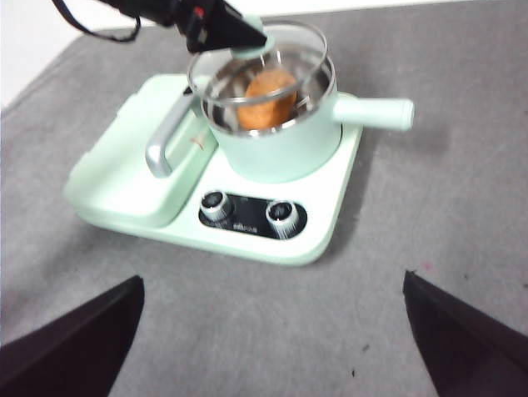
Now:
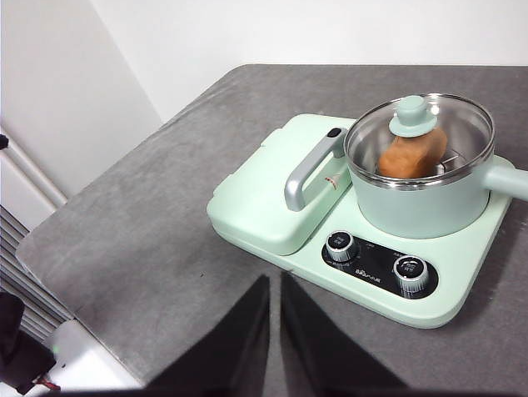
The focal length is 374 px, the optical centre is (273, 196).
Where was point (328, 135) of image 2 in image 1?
[184, 94]
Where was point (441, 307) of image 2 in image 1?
[314, 241]
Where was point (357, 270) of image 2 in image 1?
[235, 226]
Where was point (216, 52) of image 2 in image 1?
[53, 20]
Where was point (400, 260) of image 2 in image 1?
[271, 207]
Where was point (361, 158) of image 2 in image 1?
[222, 114]
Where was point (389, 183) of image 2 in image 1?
[250, 133]
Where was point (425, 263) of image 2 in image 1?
[294, 204]
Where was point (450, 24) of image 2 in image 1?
out of view
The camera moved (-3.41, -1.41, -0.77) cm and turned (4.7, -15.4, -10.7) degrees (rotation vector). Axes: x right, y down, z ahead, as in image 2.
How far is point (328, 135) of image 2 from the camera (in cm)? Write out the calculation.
Same point in image 1: (184, 94)
Lens distortion: small
With the camera's turn undone = (184, 94) rotated by (-4.7, 15.4, 10.7) degrees = (303, 123)
Parallax in x = 303 − 328 = -25 px
Pixels from centre = 303 − 273 = 30 px
Depth = (focal length × move right − pixels from centre × move ahead) / parallax = (374 × (-3.41) − 30 × (-0.77)) / (-25) = (-1275.34 − (-23.1)) / (-25) = -1252.24 / (-25) = 50.1 cm
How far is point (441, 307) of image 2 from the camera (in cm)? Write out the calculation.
Same point in image 1: (314, 241)
Lens distortion: small
With the camera's turn undone = (314, 241) rotated by (-4.7, 15.4, 10.7) degrees = (409, 294)
Parallax in x = 409 − 441 = -32 px
Pixels from centre = 409 − 273 = 136 px
Depth = (focal length × move right − pixels from centre × move ahead) / parallax = (374 × (-3.41) − 136 × (-0.77)) / (-32) = (-1275.34 − (-104.72)) / (-32) = -1170.62 / (-32) = 36.6 cm
